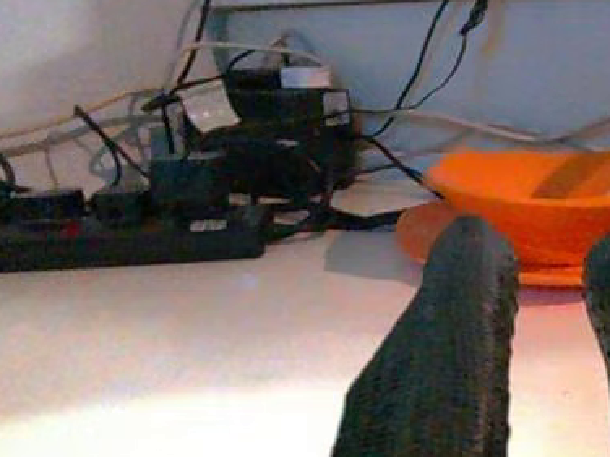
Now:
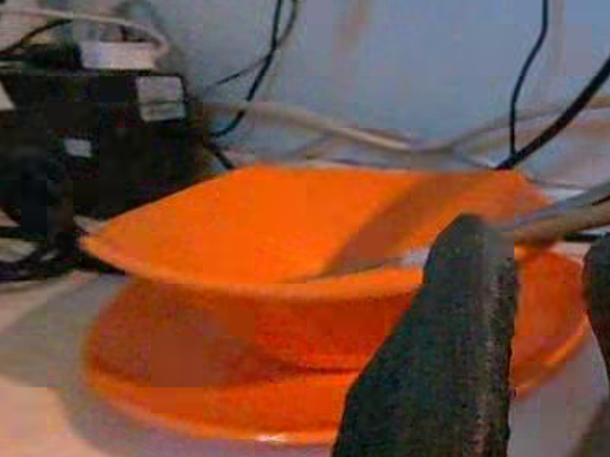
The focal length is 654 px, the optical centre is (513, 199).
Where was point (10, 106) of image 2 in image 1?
[237, 117]
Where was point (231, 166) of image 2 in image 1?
[394, 158]
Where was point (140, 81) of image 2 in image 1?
[325, 96]
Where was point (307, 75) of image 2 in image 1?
[448, 88]
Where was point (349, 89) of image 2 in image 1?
[484, 98]
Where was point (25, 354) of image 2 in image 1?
[351, 268]
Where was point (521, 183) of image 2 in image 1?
out of view
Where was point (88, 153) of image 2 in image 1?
[295, 149]
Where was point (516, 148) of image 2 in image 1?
out of view
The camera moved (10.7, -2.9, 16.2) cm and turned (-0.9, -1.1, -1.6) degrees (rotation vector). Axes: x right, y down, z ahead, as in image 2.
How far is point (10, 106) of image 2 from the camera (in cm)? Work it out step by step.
In image 1: (237, 117)
Lens distortion: small
Corrected for the turn = (237, 117) rotated by (0.9, 1.1, 1.6) degrees = (254, 100)
Shift in x = 254 - 10 = 244 px
Pixels from centre = 254 - 513 = -259 px
Depth = (focal length * move right - pixels from centre * move ahead) / shift = (654 * 10.7 - (-259) * 16.2) / 244 = (6997.8 - (-4195.8)) / 244 = 11193.6 / 244 = 45.9 cm
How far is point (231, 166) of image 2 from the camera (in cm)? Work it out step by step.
In image 1: (394, 158)
Lens distortion: small
Corrected for the turn = (394, 158) rotated by (0.9, 1.1, 1.6) degrees = (408, 145)
Shift in x = 408 - 231 = 177 px
Pixels from centre = 408 - 513 = -105 px
Depth = (focal length * move right - pixels from centre * move ahead) / shift = (654 * 10.7 - (-105) * 16.2) / 177 = (6997.8 - (-1701)) / 177 = 8698.8 / 177 = 49.1 cm
